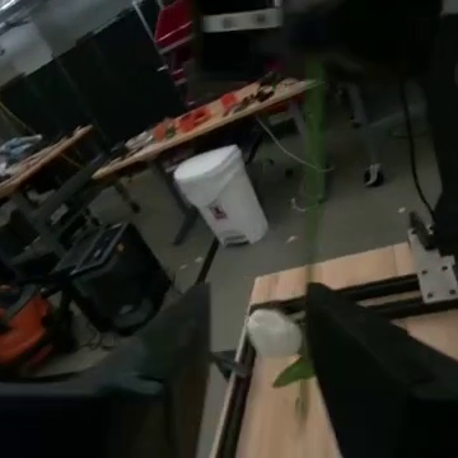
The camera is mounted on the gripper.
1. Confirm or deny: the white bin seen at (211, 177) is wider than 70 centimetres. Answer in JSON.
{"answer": false}
